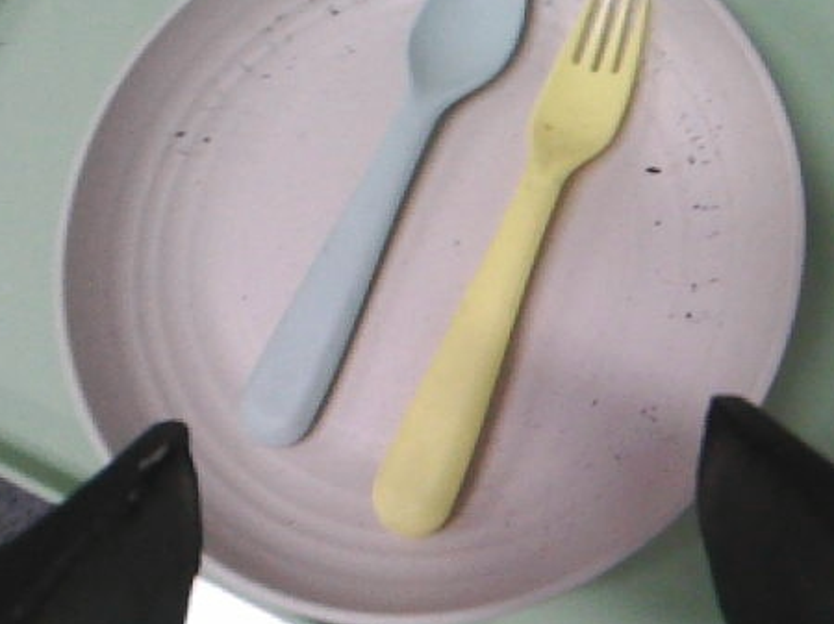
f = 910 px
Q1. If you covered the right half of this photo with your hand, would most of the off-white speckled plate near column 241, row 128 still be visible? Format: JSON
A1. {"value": "yes"}

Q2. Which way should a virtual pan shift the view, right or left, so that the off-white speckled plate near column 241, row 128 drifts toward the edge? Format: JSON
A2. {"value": "right"}

